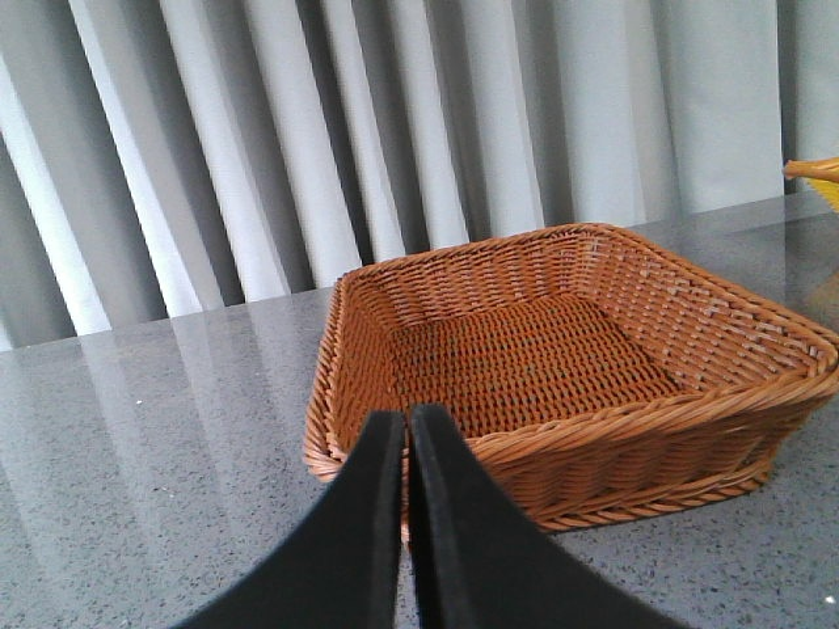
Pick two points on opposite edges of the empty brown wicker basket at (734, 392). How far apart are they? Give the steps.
Actual span: about 27.4 cm
Edges: (326, 321), (797, 428)
Span in pixels = sqrt((797 - 326)^2 + (428 - 321)^2) = 483 px
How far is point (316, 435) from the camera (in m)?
0.284
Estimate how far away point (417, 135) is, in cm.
74.8
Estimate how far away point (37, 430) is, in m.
0.523
